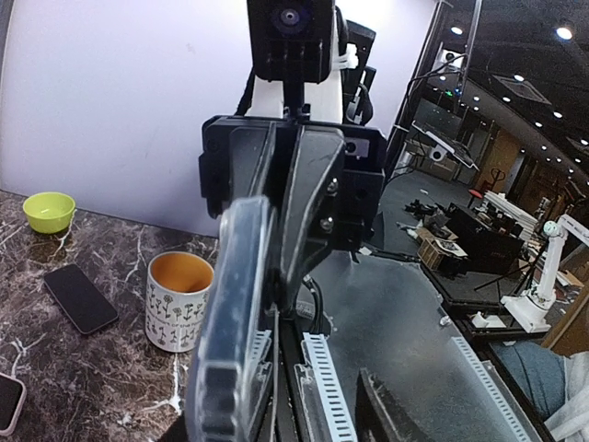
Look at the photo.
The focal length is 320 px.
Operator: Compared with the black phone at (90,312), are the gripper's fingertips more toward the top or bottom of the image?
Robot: bottom
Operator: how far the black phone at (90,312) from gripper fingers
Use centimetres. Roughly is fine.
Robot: 43
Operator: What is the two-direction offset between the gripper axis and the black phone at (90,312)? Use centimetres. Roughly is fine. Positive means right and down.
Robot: [-29, 19]
